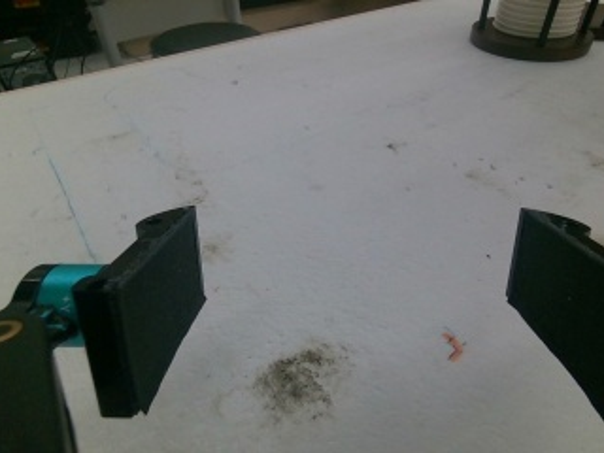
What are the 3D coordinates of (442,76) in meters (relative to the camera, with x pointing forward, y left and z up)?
(0.341, -0.120, 0.127)

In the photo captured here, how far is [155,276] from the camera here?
0.079 m

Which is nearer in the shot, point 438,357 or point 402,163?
point 438,357

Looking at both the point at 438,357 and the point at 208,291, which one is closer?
the point at 438,357

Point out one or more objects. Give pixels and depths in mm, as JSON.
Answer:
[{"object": "small orange fleck", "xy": [452, 344], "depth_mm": 135}, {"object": "holder", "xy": [535, 44], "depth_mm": 346}]

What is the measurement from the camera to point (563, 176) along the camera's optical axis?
0.215m

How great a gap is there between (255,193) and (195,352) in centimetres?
9.5

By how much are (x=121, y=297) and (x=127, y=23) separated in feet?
5.918

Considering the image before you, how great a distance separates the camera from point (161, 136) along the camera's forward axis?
26.4cm

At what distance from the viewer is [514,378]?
125 mm

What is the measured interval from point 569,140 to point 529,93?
82mm

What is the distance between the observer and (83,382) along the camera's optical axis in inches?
4.45

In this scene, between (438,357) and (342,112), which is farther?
(342,112)

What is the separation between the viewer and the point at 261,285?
15.9 cm

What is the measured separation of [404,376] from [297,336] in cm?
3.7

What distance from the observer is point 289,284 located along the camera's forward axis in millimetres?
159

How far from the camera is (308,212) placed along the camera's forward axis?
0.195 m

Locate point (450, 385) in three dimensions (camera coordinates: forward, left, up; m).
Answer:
(0.124, -0.046, -0.049)
